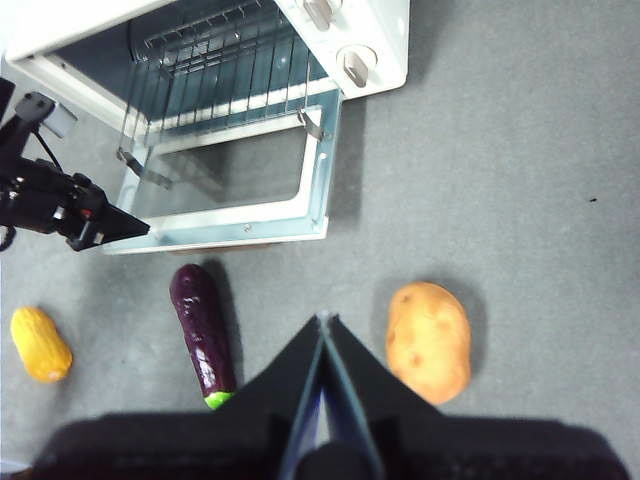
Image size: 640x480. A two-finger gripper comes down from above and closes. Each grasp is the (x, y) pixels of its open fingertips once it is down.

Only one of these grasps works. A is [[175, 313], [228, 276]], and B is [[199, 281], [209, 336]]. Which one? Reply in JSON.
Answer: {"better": "A", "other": "too_narrow"}

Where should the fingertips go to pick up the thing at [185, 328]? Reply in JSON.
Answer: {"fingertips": [[180, 337], [238, 300]]}

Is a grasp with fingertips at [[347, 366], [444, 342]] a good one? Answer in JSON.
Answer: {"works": false, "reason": "finger_hits_object"}

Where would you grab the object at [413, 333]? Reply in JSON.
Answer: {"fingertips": [[381, 341], [486, 337]]}

